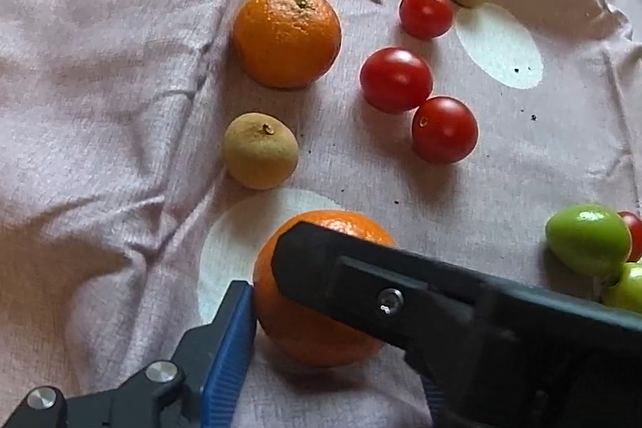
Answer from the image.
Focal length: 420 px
From the viewpoint of someone standing in front of the camera but facing toward the lens, on which side, right or left, does the small red tomato seen at (636, 235) sit relative to the brown longan?
=> left
Suppose a detector swapped the horizontal pixel positions of the small red tomato seen at (636, 235) and the brown longan, with x growing rightward. Would the x-value it gives the small red tomato seen at (636, 235) be too small or too large?
=> too small
Calling sorted(objects, key=lambda o: o.y) on pixel coordinates with y pointing down, which is first, the small red tomato seen at (636, 235) or the brown longan?
=> the brown longan
